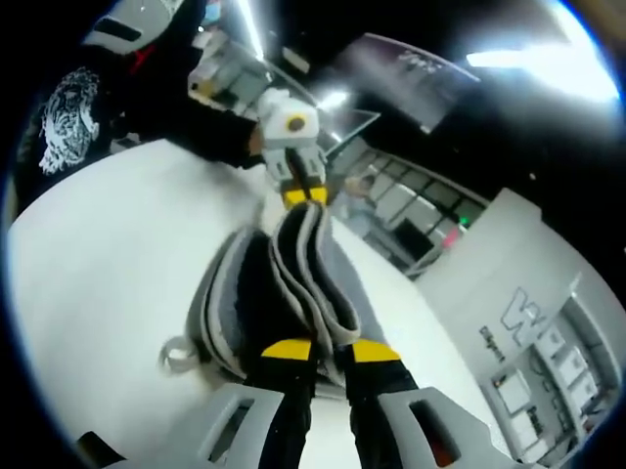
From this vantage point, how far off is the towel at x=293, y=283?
Somewhere near 12.8cm.
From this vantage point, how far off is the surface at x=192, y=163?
Somewhere near 28.4cm.
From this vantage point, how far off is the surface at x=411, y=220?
Somewhere near 408.7cm.
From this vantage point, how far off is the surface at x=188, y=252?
Somewhere near 16.8cm.
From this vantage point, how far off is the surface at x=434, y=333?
Somewhere near 65.0cm.
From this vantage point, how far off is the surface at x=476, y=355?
Somewhere near 171.3cm.
